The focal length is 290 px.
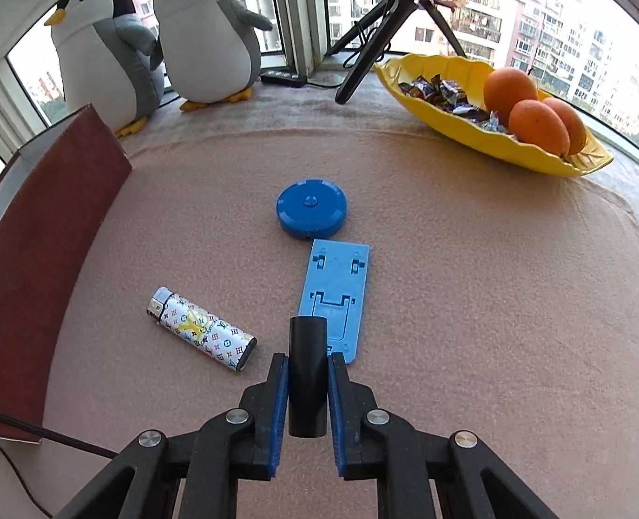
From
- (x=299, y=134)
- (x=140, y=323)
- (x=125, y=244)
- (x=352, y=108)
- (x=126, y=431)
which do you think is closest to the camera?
(x=126, y=431)

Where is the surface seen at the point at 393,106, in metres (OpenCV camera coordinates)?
(0.088, -0.183, 0.297)

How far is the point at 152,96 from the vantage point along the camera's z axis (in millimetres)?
315

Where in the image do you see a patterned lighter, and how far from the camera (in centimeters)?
(201, 328), 15.9 centimeters

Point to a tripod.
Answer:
(391,25)

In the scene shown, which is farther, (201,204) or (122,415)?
(201,204)

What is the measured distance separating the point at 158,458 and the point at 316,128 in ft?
0.946

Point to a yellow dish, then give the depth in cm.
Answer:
(492, 118), 23.1 cm

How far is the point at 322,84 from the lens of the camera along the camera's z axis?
0.332 m

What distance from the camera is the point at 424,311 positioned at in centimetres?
16.7

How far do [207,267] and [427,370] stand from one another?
160 millimetres

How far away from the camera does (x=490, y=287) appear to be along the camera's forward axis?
0.564 feet

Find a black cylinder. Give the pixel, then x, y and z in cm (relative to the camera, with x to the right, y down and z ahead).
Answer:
[307, 364], at (-0.5, 4.2, 11.0)

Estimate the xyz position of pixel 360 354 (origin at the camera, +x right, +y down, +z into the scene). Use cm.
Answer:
(2.4, 5.4, 15.7)

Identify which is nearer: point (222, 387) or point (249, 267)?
point (222, 387)

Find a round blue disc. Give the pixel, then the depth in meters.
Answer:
[312, 207], 0.197 meters

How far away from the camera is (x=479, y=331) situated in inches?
6.18

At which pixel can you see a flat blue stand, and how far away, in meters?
[336,297], 0.170 meters

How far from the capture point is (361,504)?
11.0 cm

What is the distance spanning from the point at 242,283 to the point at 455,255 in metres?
0.148

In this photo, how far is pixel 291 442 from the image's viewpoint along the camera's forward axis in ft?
0.433

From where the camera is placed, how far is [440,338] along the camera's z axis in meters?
0.158

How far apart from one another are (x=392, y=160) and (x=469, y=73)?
218 mm
